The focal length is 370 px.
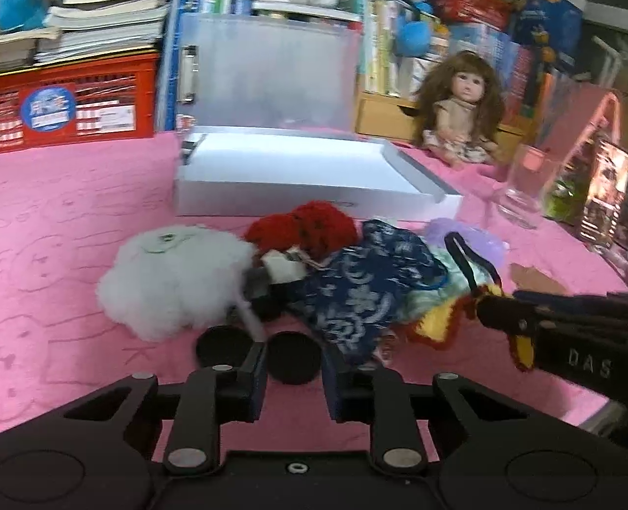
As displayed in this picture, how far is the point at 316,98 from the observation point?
0.62 metres

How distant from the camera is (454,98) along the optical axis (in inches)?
25.24

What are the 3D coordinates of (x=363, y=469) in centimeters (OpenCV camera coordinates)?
(0.9, 3.9, 5.8)

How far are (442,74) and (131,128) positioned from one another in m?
0.58

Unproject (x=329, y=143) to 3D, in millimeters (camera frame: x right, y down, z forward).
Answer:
(24, -170, 543)

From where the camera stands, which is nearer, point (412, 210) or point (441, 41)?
point (412, 210)

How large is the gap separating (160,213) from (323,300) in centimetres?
19.3

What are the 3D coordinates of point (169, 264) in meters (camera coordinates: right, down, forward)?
(-0.081, 0.005, 0.196)

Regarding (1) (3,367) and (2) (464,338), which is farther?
(2) (464,338)

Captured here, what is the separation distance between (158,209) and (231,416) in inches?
11.09

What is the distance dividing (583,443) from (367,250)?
18.6 cm

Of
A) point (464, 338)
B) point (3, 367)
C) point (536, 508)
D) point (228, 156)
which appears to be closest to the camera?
point (536, 508)

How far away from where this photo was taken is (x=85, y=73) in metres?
0.45

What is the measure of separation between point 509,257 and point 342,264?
0.23 meters

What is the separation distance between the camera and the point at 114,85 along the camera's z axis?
48.1 cm

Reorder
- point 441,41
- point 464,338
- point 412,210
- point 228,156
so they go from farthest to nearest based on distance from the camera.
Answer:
point 441,41
point 228,156
point 412,210
point 464,338

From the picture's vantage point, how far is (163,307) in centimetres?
18.6

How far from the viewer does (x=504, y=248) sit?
29.7 centimetres

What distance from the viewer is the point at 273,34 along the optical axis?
54.7 cm

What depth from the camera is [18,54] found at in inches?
15.06

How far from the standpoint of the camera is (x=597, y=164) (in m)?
0.43

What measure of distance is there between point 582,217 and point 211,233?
0.53 metres

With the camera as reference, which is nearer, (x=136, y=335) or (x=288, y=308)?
(x=136, y=335)
